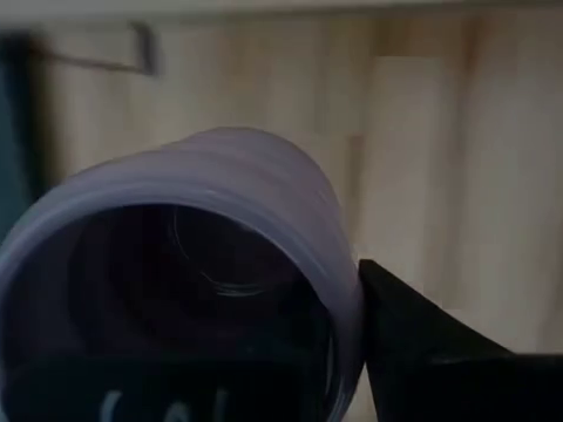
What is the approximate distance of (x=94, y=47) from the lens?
0.932ft

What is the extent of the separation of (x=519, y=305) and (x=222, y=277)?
21.6 centimetres

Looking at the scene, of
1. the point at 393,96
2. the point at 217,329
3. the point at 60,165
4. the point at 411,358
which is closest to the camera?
the point at 411,358

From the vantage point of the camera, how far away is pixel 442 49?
0.737 feet

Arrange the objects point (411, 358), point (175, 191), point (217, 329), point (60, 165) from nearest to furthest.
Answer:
point (411, 358), point (175, 191), point (217, 329), point (60, 165)

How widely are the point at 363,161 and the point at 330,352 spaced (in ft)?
0.626

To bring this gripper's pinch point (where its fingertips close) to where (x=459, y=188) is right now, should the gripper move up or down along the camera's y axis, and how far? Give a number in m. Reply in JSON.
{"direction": "up", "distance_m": 0.035}

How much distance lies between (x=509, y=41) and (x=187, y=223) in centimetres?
21.1

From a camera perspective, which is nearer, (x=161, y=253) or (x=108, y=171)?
(x=108, y=171)

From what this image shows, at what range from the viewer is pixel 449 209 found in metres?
0.247

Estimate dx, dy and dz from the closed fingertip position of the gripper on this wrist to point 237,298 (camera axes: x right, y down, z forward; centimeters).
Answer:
(-3.7, 1.5, 4.5)

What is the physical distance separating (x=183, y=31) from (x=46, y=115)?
0.134 meters

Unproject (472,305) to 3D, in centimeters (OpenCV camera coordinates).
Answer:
(13.6, 6.8, 26.0)

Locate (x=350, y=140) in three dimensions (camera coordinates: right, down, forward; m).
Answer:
(0.046, -0.048, 0.253)

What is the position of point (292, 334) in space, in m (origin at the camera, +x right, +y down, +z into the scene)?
(0.002, 0.021, 0.064)

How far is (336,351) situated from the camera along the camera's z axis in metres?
0.079

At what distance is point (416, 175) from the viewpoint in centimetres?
24.7

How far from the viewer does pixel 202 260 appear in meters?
0.155

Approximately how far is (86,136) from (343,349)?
11.57 inches

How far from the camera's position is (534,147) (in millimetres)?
224

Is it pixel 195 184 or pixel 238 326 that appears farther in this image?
pixel 238 326

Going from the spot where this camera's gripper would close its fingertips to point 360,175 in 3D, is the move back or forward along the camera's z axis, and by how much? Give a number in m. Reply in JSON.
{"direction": "forward", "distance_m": 0.149}

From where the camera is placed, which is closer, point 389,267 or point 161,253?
point 161,253

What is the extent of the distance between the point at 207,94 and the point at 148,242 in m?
0.157

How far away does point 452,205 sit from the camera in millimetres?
246

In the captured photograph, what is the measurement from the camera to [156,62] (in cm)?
27.6

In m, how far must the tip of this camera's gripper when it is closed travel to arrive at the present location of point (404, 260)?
0.171
